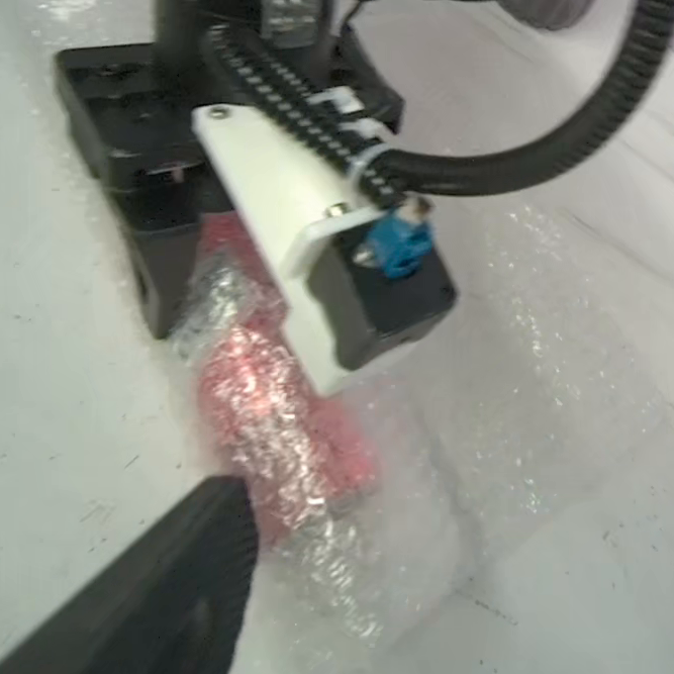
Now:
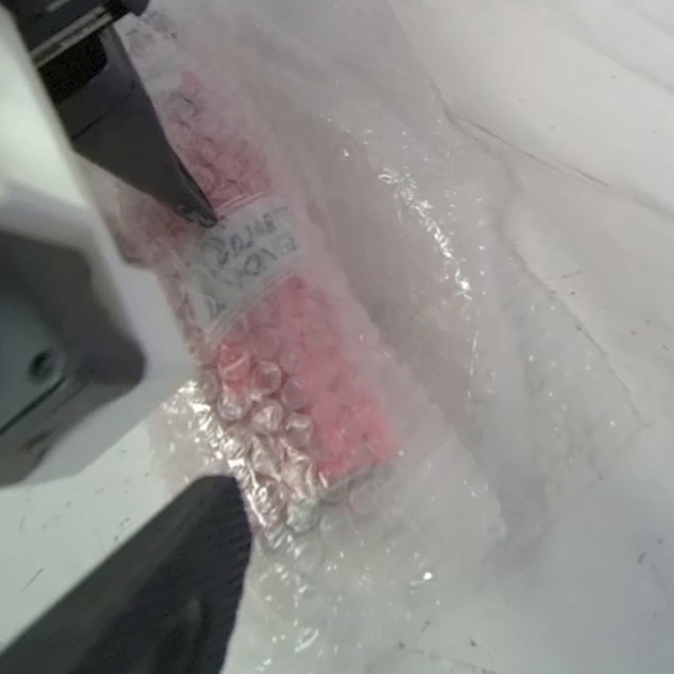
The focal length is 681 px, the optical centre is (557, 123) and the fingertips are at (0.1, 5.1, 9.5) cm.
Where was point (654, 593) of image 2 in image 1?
[614, 569]
